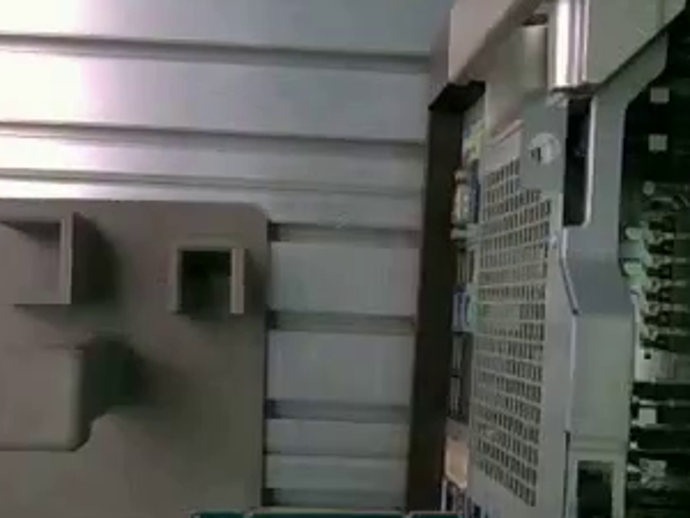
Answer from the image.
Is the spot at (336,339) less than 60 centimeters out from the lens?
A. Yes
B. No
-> A
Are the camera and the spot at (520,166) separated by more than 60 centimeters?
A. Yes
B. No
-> B
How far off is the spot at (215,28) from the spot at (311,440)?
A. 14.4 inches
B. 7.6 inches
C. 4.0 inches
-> B
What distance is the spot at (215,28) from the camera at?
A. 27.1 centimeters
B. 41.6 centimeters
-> B
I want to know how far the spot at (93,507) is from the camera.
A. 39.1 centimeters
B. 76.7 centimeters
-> A
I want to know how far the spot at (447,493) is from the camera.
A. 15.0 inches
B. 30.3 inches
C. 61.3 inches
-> A
